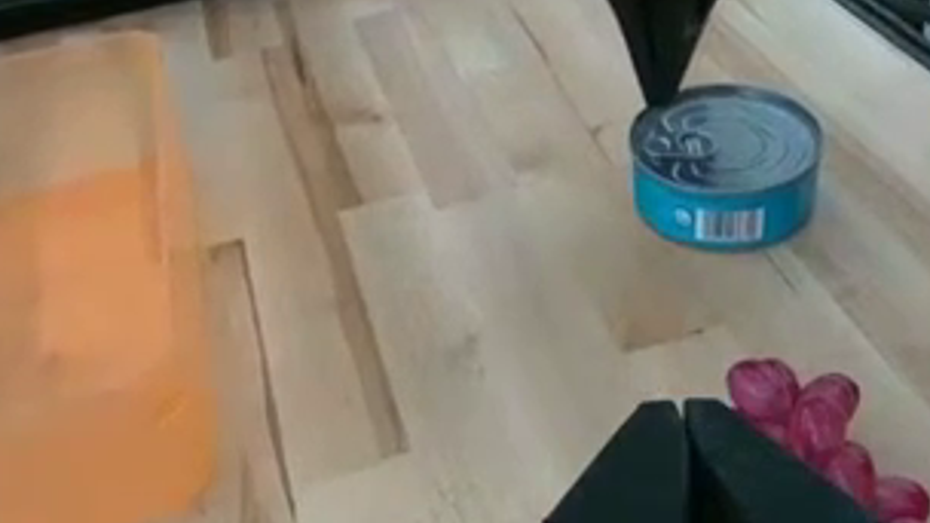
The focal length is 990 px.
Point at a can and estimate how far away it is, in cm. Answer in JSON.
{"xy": [723, 145], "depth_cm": 43.7}
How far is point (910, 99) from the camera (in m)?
0.512
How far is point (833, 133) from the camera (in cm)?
49.3
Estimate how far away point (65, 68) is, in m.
0.476
